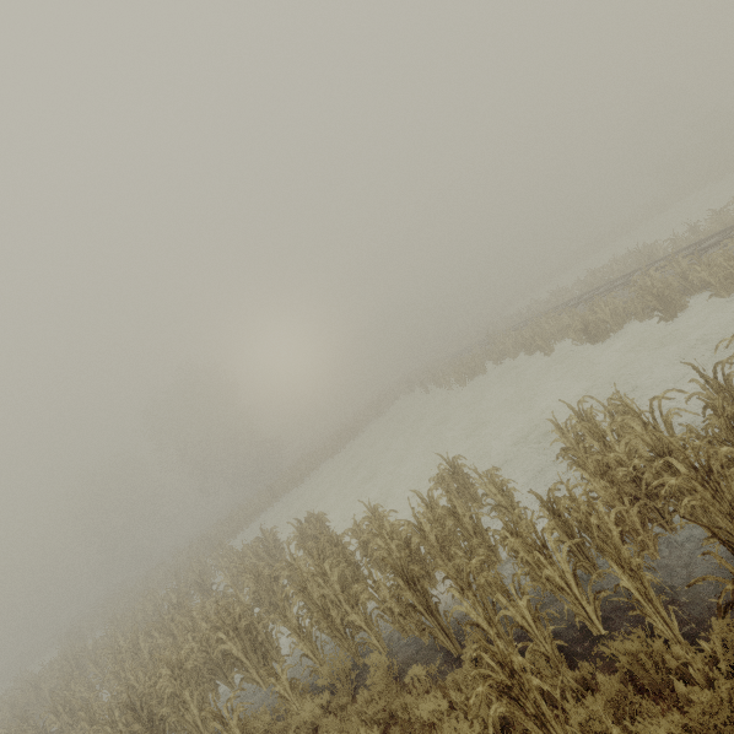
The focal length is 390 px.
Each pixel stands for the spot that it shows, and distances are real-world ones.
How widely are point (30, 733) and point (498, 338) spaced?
93.1ft

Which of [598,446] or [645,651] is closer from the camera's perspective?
[645,651]

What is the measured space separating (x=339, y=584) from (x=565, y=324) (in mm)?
16979

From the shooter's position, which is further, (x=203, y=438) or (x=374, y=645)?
(x=203, y=438)

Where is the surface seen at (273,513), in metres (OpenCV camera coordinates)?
(-7.58, 11.87, 31.39)

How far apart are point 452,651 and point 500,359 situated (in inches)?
911

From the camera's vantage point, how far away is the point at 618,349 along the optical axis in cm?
1535

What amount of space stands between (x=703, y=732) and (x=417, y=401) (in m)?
33.7

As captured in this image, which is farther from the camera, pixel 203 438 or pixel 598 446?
pixel 203 438

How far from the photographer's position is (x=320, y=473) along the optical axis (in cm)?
3472

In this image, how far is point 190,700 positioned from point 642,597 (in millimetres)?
8692

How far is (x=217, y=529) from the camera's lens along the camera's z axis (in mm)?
32868

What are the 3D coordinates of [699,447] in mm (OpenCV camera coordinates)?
(3813, 934, 4556)

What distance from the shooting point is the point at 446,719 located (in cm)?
467

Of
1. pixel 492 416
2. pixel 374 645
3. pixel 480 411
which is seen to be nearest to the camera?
pixel 374 645

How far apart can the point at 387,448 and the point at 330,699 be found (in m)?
19.3

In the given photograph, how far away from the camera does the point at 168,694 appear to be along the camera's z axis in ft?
27.7

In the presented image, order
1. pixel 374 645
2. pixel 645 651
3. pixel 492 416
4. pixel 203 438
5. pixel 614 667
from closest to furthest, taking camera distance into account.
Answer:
pixel 645 651 < pixel 614 667 < pixel 374 645 < pixel 492 416 < pixel 203 438
